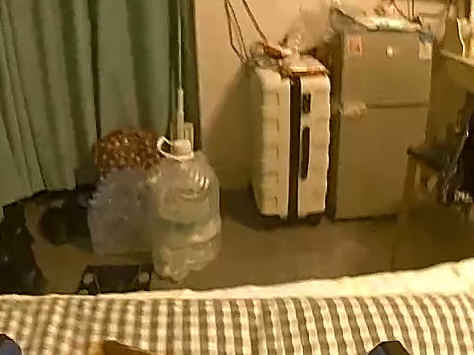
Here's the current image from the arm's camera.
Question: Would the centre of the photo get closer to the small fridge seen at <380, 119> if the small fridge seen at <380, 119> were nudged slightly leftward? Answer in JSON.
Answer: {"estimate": "yes"}

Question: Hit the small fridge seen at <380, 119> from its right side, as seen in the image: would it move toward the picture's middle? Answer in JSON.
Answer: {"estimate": "yes"}

